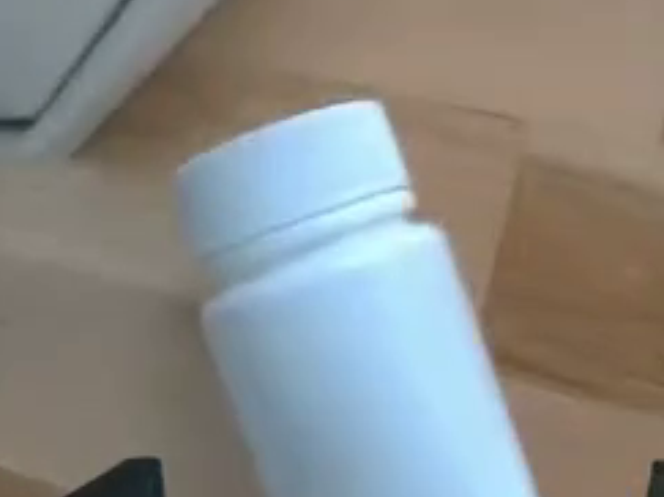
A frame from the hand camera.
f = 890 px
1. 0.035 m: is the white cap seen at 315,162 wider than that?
nope
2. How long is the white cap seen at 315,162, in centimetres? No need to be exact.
Approximately 3 cm.
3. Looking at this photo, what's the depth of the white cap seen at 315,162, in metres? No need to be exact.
It's 0.12 m away.
